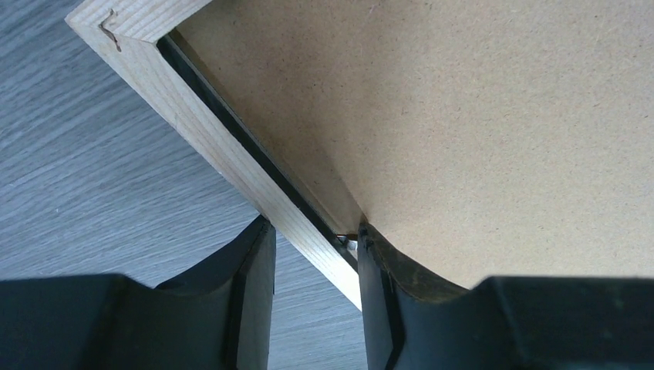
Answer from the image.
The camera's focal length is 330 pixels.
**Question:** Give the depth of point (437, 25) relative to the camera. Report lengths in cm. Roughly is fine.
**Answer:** From where the picture was taken, point (437, 25) is about 10 centimetres away.

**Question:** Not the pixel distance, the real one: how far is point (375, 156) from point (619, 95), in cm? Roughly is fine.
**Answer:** Point (375, 156) and point (619, 95) sit about 8 centimetres from each other.

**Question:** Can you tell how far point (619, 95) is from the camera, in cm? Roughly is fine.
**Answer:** The depth of point (619, 95) is 11 centimetres.

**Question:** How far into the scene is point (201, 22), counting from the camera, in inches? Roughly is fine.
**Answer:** From the lens, point (201, 22) is about 4 inches away.

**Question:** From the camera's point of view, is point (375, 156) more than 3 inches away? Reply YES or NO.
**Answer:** YES.

